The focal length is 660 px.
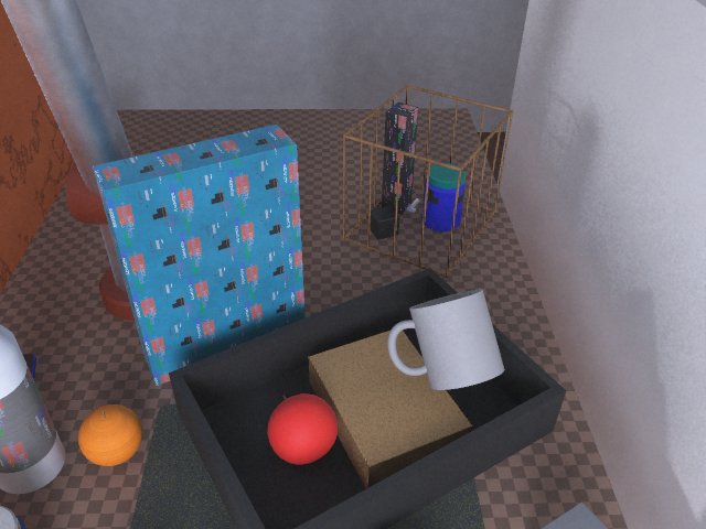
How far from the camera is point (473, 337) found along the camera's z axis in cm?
71.9

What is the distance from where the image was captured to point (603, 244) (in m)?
1.00

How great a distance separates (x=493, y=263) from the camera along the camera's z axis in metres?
1.05

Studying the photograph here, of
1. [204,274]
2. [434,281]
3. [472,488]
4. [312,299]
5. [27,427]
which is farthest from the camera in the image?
[312,299]

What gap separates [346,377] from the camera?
2.597ft

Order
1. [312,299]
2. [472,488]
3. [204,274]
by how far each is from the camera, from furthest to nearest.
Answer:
[312,299] > [204,274] > [472,488]

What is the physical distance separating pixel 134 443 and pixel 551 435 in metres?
0.49

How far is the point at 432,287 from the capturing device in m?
0.91

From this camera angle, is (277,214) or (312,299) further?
(312,299)

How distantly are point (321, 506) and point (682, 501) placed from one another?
43.3 cm

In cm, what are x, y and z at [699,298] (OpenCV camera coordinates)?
(39.1, 3.8, 74.0)

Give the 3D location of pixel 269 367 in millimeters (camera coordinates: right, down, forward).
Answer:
(-106, 132, 838)

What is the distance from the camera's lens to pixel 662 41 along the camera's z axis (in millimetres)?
817

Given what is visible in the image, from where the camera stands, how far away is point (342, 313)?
85.6cm

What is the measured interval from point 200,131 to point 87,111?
0.67 meters

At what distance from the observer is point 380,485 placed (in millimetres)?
654

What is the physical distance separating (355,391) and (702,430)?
39.3 centimetres

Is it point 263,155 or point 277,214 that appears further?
point 277,214

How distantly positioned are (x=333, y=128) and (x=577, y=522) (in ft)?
3.21

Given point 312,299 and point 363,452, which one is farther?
point 312,299

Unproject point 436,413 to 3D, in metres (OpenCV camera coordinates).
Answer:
(0.095, 0.171, 0.751)

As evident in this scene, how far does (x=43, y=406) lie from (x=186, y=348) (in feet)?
0.60

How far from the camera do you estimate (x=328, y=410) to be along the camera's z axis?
732 mm
